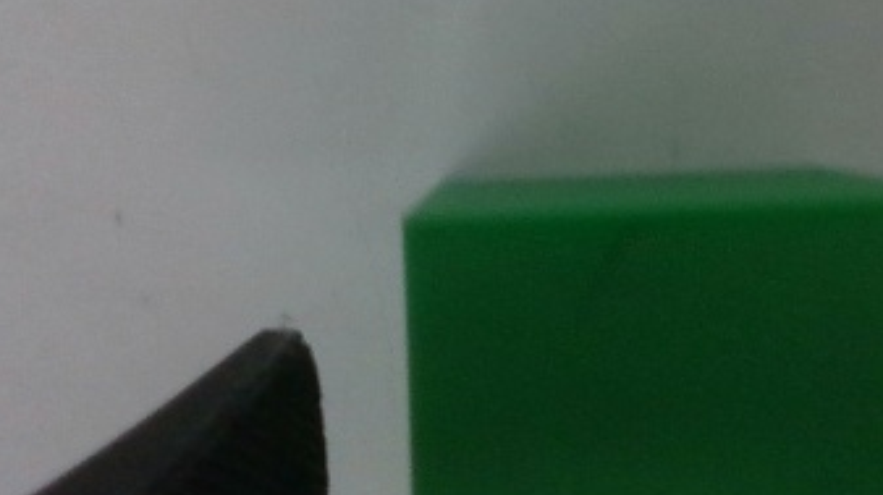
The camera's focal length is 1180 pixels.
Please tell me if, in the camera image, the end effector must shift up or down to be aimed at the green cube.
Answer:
up
